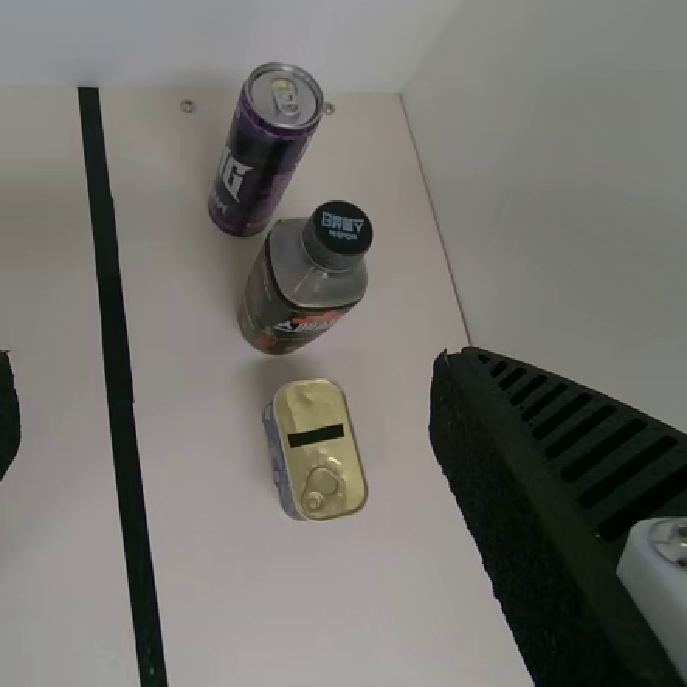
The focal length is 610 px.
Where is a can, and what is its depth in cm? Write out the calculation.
Location: (278, 110)
Edge pixels: (227, 139), (298, 161)
Span in pixels = sqrt((298 - 227)**2 + (161 - 139)**2) = 74 px
Actual span ~ 5.3 cm
Distance from the camera = focal length * actual span / span in pixels = 610 * 5.3 / 74 = 43.7 cm
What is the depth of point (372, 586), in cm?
46.0
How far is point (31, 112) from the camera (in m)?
0.53
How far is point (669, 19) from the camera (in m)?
0.35
